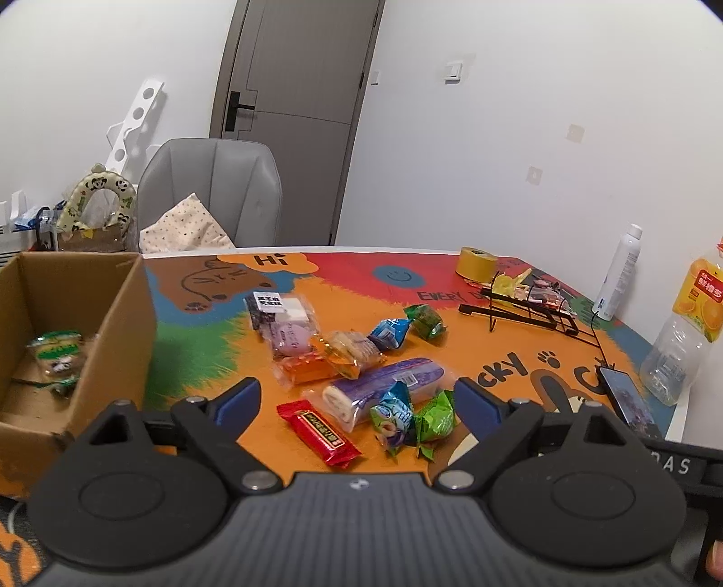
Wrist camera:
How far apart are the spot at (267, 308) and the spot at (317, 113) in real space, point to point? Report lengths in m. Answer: Approximately 1.80 m.
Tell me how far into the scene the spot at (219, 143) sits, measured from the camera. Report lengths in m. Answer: Approximately 0.96 m.
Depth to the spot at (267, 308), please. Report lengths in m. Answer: Approximately 0.35 m.
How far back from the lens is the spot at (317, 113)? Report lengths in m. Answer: Approximately 1.76 m.
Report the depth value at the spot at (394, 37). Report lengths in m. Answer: Approximately 1.45 m.
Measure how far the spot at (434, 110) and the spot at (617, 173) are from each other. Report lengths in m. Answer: Approximately 0.87 m.
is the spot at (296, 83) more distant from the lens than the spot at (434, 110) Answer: Yes.
